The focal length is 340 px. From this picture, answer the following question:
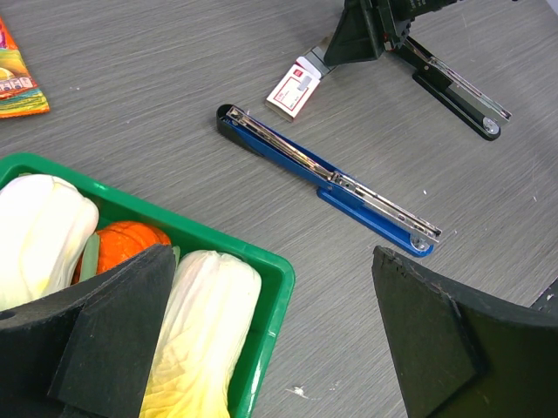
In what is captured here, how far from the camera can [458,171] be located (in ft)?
1.500

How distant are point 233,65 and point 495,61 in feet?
1.437

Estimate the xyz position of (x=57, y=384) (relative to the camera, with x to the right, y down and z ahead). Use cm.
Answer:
(-4.6, 3.6, 7.0)

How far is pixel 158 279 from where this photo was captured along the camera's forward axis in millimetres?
130

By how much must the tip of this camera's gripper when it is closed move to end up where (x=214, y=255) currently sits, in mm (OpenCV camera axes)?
(-49, 17, 123)

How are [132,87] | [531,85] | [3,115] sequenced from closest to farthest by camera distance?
[3,115], [132,87], [531,85]

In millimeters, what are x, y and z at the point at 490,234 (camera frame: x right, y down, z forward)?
(273, 31, 441)

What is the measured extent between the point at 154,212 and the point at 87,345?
200mm

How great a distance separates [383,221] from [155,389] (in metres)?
0.281

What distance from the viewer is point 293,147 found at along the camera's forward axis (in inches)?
14.52

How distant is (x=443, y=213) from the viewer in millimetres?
429

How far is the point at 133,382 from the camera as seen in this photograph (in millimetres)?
107

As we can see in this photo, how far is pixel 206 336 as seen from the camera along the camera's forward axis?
241 mm

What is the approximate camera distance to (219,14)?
0.425m

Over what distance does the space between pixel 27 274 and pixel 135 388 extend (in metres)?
0.131

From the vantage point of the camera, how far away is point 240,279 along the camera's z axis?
26.7cm

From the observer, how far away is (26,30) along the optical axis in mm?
351

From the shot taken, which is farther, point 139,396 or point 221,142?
point 221,142

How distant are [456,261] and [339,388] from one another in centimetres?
20.9

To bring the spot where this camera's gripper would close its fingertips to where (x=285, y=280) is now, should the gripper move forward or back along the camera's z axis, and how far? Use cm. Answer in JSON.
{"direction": "forward", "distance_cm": 13.6}

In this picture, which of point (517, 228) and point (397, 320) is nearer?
point (397, 320)

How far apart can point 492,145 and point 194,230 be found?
17.58 inches

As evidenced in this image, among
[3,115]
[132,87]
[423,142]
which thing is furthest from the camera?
[423,142]

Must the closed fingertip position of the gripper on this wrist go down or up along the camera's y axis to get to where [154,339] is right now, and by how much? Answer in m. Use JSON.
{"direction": "down", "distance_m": 0.030}

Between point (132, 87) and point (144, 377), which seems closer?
point (144, 377)

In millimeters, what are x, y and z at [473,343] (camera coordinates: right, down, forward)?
(42, 29, 74)

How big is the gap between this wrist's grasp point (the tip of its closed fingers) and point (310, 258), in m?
0.219
